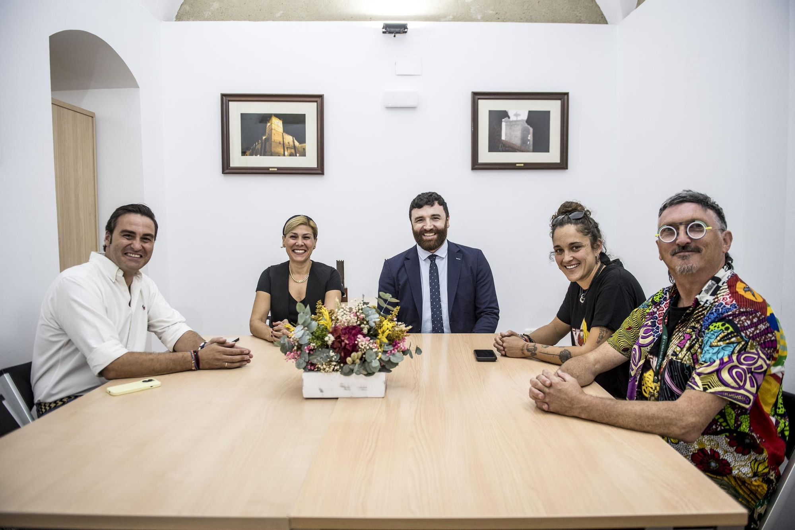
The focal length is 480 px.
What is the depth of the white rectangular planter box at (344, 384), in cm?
171.2
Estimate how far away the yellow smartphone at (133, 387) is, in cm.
180.1
